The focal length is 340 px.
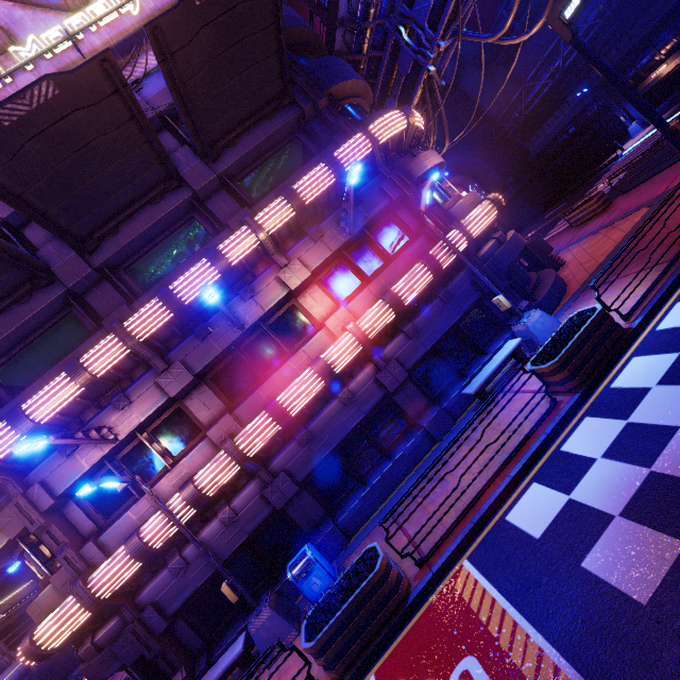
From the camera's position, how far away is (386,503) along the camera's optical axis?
1062cm

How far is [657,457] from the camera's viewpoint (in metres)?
5.27

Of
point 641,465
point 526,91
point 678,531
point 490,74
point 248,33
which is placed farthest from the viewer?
point 490,74

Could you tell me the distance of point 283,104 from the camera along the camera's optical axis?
1226 centimetres

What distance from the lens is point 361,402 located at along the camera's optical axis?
36.6ft

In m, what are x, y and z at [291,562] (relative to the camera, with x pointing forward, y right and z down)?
(9.30, -1.32, 6.09)

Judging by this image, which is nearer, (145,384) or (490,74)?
(145,384)

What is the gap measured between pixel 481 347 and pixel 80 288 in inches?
531

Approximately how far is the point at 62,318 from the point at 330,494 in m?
10.5

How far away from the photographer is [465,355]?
1255 cm

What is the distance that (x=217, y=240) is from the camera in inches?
448

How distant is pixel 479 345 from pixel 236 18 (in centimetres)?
1203

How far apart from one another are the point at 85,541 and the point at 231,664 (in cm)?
541

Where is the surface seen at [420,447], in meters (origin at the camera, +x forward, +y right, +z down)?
(11.16, 2.63, 3.54)

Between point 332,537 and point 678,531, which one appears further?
point 332,537

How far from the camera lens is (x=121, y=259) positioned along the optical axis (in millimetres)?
11305

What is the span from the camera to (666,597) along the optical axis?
3.87 metres

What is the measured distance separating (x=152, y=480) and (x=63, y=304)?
6.30 m

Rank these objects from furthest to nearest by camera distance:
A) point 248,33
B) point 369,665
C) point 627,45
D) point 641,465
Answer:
point 627,45 > point 248,33 > point 369,665 > point 641,465

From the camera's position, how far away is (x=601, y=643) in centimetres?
399

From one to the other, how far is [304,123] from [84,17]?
24.3 ft

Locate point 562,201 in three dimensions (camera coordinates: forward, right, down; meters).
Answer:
(33.69, 22.05, -13.74)

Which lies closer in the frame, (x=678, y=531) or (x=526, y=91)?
(x=678, y=531)
